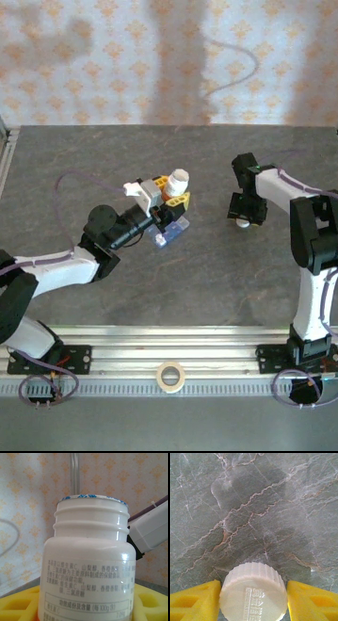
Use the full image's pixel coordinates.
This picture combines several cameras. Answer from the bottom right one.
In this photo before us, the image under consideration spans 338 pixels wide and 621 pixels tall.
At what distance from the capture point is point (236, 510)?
0.258 feet

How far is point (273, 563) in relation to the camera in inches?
3.48

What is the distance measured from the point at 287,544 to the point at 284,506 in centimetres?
2.3

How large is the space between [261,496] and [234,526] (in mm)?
24

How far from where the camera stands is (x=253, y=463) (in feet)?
0.232

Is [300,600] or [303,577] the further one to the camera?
[303,577]

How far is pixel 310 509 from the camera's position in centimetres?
7.7

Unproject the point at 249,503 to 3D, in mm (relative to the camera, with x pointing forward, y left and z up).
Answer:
(77, 2, 19)

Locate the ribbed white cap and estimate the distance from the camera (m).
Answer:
(253,593), 0.078 m

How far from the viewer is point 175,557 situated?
0.293 feet

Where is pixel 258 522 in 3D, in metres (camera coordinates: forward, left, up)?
(0.080, -0.002, 0.009)

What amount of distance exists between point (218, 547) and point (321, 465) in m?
0.074

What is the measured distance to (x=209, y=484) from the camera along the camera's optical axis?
0.074m

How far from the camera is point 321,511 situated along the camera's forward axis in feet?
0.254

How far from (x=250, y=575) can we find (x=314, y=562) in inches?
1.68

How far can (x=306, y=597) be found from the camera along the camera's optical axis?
68 mm

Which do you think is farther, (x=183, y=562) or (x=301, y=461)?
(x=183, y=562)
